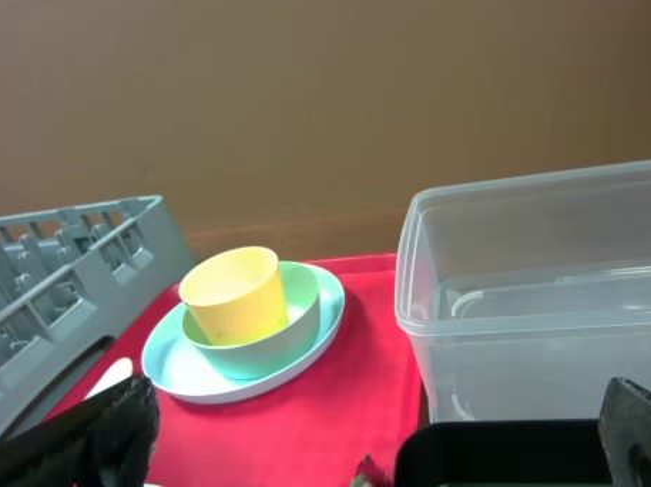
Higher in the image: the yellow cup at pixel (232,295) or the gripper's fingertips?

The yellow cup at pixel (232,295).

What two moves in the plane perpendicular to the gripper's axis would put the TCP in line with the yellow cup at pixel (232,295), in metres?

0.109 metres to the left, 0.115 metres down.

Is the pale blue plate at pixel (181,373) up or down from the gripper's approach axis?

Down.

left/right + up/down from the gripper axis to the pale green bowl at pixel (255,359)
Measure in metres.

0.094 metres to the left, 0.162 metres down.

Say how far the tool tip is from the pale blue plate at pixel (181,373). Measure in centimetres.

34.9 centimetres.

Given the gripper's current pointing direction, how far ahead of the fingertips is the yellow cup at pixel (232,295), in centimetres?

21.8 centimetres.

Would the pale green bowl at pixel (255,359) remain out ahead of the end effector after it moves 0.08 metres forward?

Yes.

